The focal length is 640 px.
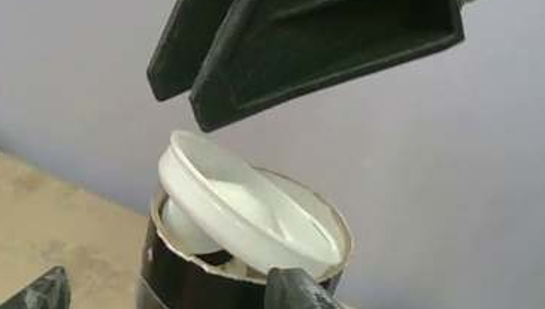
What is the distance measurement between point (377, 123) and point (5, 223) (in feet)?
1.523

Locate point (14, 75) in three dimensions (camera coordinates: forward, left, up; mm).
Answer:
(898, 373, 114)

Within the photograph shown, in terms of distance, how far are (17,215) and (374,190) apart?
44.4cm

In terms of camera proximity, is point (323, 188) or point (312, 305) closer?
point (312, 305)

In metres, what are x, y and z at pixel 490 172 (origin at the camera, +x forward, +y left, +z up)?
(0.724, -0.236, -0.020)

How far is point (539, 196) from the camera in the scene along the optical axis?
2.353 ft

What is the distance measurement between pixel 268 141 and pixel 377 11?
60.9 centimetres

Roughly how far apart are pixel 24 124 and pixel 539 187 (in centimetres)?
69.1

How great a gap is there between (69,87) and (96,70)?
5.5 cm

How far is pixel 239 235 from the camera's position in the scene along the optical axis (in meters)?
0.182

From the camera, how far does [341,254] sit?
0.203 m

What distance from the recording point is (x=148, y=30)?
0.799m

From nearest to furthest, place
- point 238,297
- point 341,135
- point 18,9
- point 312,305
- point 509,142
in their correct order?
1. point 312,305
2. point 238,297
3. point 509,142
4. point 341,135
5. point 18,9

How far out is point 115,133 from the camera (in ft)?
2.873

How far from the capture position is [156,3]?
30.84 inches

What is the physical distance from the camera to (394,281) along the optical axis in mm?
814

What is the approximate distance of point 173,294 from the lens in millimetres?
193

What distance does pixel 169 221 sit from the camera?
0.191 m

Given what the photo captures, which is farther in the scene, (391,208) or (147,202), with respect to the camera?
(147,202)

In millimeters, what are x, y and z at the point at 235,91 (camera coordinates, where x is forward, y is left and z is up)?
(184, 11, 18)

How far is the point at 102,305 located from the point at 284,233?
21.46 inches

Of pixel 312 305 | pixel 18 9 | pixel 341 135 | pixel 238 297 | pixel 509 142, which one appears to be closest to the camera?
pixel 312 305

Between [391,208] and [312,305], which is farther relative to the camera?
[391,208]
